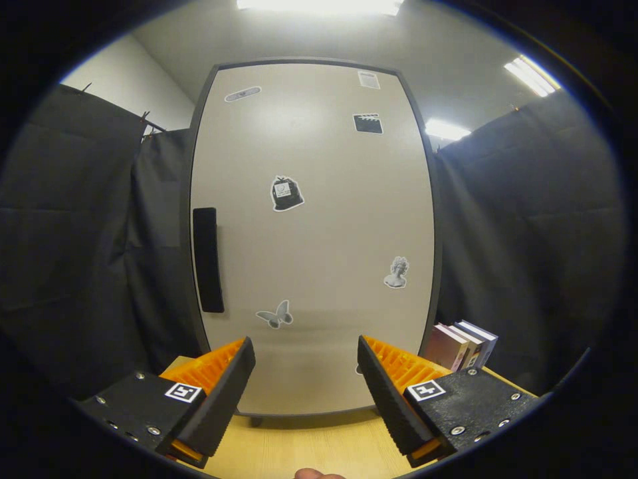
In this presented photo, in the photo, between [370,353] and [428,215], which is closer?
[370,353]

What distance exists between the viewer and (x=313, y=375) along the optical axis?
0.28m

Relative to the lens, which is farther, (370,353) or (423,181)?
(423,181)

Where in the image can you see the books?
(464, 346)

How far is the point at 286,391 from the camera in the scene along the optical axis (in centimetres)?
27.9

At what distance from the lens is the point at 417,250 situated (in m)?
0.28

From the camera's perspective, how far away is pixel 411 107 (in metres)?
0.27

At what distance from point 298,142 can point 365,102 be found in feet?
0.46

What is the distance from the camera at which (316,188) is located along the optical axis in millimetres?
266

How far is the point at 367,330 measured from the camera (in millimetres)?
281

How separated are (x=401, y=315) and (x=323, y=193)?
0.23m

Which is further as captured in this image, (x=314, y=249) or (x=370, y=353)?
(x=314, y=249)

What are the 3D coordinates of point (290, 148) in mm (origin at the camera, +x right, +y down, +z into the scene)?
(-36, -140, 260)

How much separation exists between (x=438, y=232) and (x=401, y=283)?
102 mm

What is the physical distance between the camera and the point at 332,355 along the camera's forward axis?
279mm

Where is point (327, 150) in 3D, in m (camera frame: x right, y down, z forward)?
(0.013, -0.136, 0.264)

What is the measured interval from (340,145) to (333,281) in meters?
0.21

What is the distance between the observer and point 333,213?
10.60 inches
